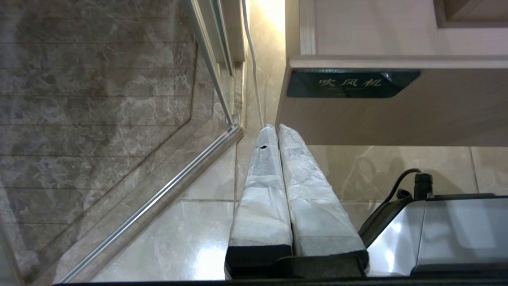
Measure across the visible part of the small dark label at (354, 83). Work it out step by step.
Physical span ~ 9.7 cm
Endpoints: (289, 83), (409, 84)
Span in pixels = sqrt((409 - 289)**2 + (84 - 83)**2) = 120 px
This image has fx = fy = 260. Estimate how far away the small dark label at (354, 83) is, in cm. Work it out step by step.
Distance = focal length * physical span / span in pixels = 260 * 9.7 / 120 = 21.0 cm
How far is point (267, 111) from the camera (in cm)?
62.6
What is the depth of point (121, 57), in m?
0.643
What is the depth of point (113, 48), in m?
0.648
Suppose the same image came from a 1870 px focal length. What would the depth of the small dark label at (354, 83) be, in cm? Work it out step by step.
Distance = focal length * physical span / span in pixels = 1870 * 9.7 / 120 = 151.2 cm
